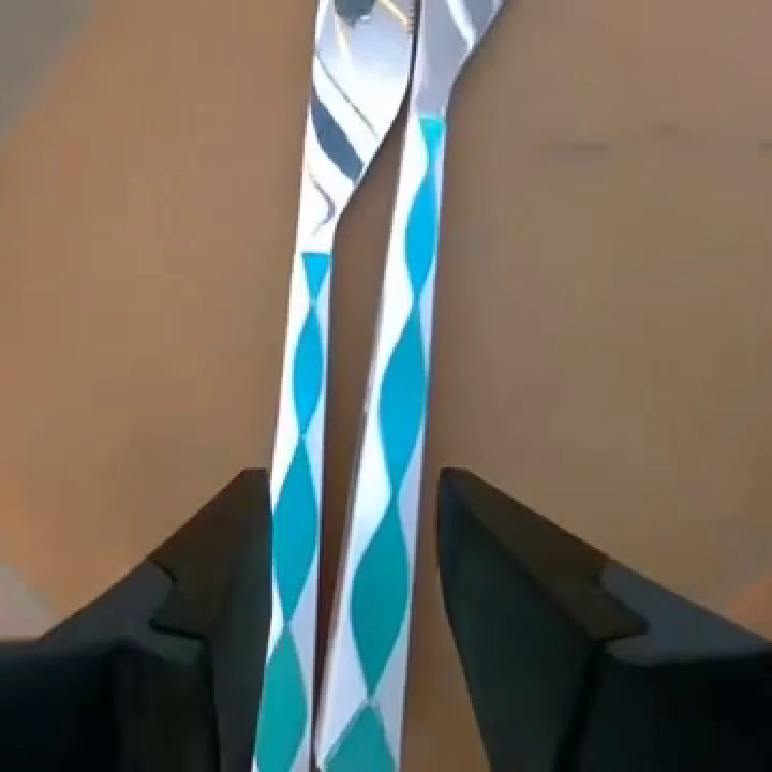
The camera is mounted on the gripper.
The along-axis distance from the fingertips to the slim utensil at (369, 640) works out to 0.012 meters.
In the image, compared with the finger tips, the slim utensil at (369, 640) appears lower.
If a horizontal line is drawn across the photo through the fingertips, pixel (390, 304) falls above it.
